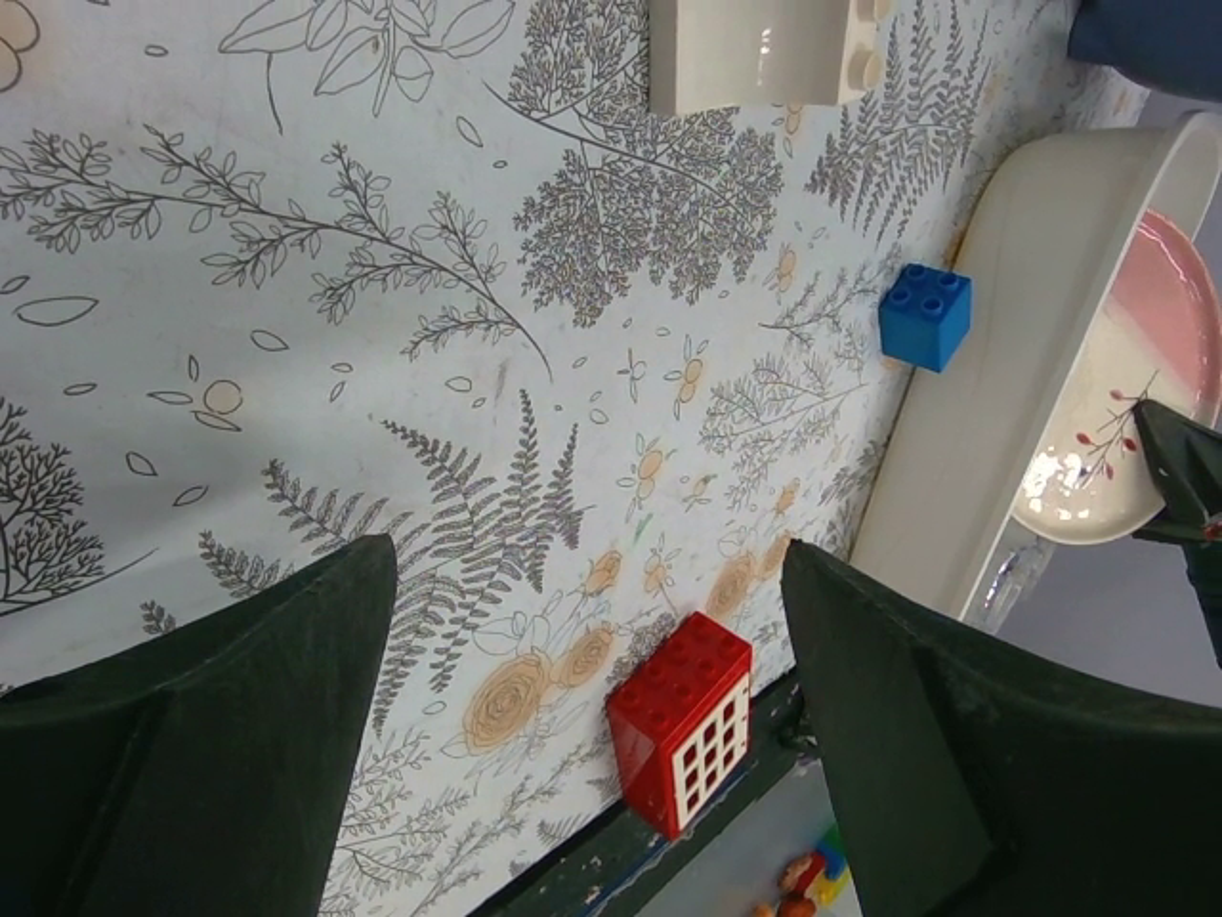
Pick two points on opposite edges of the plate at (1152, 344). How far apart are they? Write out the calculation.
Physical size ≈ 19.0 cm
Edges: (1077, 543), (1202, 264)
Size in pixels = √((1202 - 1077)² + (543 - 264)²) = 306 px
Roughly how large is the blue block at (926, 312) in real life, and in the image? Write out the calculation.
Physical size ≈ 4.7 cm
Edges: (911, 363), (939, 270)
Size in pixels = √((939 - 911)² + (363 - 270)²) = 97 px
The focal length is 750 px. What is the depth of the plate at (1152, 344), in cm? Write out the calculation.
Distance = focal length · physical size / size in pixels = 750 · 19.0 / 306 = 46.6 cm
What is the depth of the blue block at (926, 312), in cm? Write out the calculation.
Distance = focal length · physical size / size in pixels = 750 · 4.7 / 97 = 36.3 cm
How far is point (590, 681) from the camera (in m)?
0.305
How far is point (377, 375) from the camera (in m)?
0.171
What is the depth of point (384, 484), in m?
0.185
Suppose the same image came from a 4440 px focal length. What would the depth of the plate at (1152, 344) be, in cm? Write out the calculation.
Distance = focal length · physical size / size in pixels = 4440 · 19.0 / 306 = 275.7 cm
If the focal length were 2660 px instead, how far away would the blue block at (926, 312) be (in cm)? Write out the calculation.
Distance = focal length · physical size / size in pixels = 2660 · 4.7 / 97 = 128.9 cm
